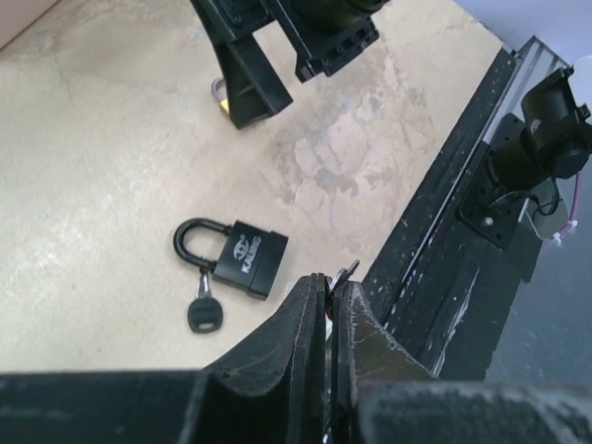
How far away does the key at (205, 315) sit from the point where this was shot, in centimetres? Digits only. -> 33.9
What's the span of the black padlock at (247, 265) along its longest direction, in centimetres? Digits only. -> 8.8
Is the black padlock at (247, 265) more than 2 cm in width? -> yes
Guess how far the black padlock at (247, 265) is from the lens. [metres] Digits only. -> 0.348
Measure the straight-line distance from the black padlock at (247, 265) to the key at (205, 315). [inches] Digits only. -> 2.0
